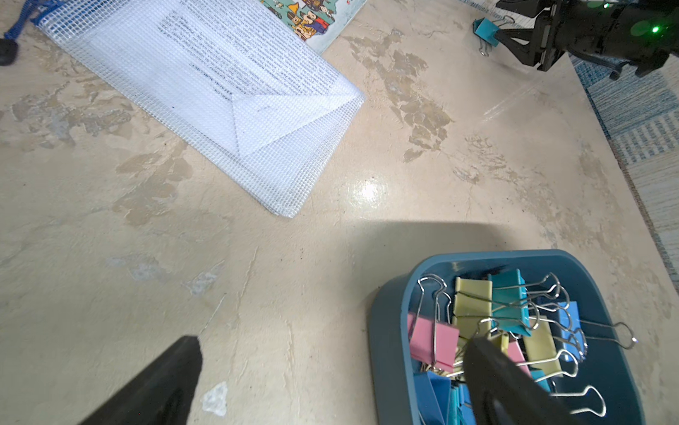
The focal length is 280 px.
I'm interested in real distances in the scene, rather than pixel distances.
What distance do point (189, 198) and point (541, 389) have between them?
21.9cm

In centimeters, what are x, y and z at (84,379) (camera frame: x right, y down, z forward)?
(-14.3, 8.7, 16.1)

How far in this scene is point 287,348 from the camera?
21.0cm

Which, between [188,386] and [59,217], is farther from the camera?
[59,217]

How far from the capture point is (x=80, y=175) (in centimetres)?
18.5

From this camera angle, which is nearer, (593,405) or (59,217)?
(59,217)

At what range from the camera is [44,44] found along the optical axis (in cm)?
19.5

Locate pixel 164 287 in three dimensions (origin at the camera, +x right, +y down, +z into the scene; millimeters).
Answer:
(-117, 46, 188)

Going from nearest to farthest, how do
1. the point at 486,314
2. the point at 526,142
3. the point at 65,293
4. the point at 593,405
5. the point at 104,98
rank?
the point at 65,293 → the point at 104,98 → the point at 486,314 → the point at 593,405 → the point at 526,142

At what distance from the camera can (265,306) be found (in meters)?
0.211

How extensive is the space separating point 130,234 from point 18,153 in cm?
8.3

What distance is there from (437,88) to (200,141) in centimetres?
31.5

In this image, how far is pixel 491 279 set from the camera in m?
0.281

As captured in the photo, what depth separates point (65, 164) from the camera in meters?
0.183

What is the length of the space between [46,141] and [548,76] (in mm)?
748

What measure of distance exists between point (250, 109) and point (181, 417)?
213 millimetres

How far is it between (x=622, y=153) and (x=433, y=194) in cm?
57.0

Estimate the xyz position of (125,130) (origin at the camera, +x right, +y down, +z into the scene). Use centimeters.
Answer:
(-15.9, -5.7, 20.2)

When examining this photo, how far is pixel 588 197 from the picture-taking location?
0.466 meters

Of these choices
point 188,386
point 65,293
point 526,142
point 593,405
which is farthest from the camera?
point 526,142

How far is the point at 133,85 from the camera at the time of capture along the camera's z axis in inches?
8.30

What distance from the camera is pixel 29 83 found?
7.30 inches

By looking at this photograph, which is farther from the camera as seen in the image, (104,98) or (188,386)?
(104,98)
